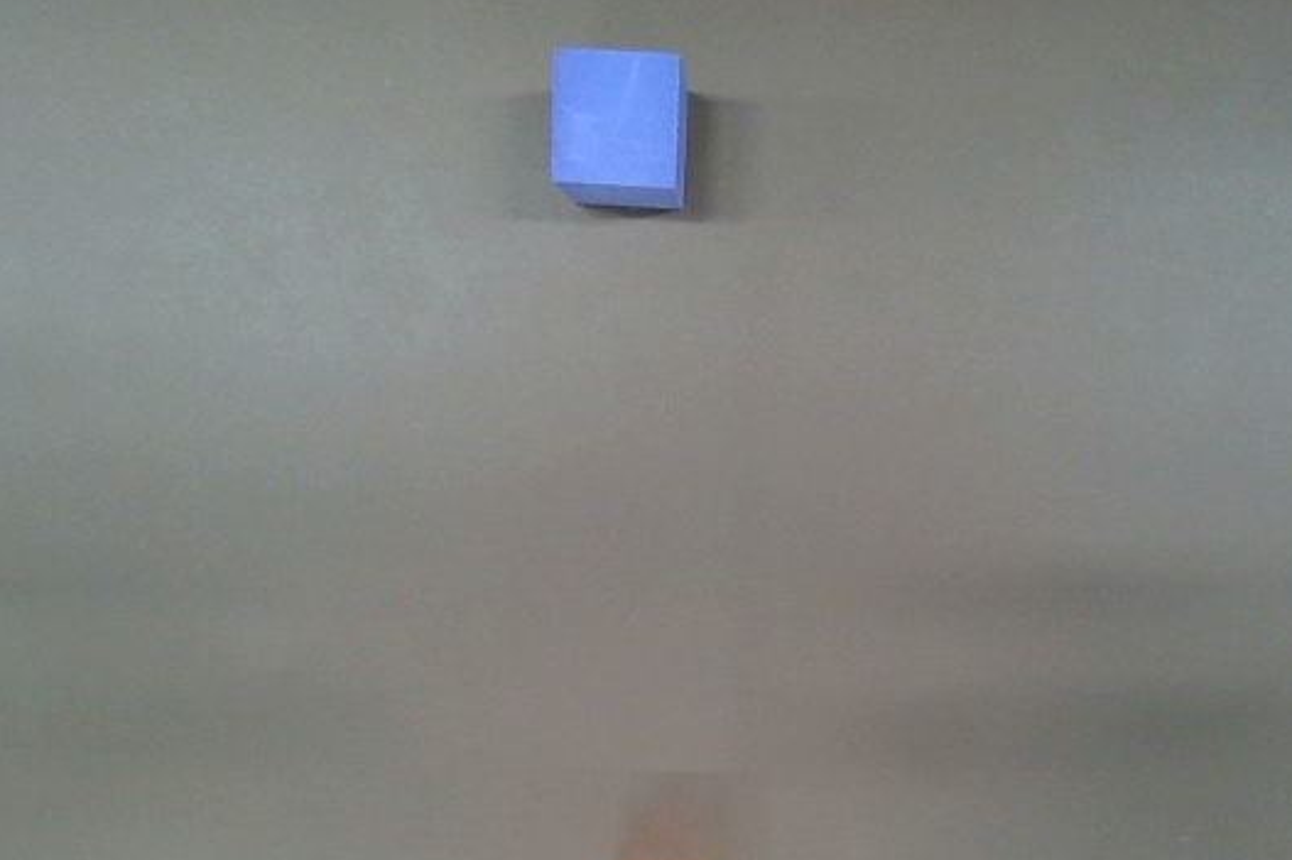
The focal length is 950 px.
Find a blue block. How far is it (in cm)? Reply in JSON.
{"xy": [619, 101], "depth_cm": 44.4}
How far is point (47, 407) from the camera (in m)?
0.536
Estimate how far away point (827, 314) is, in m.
0.516
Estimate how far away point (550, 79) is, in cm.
49.4
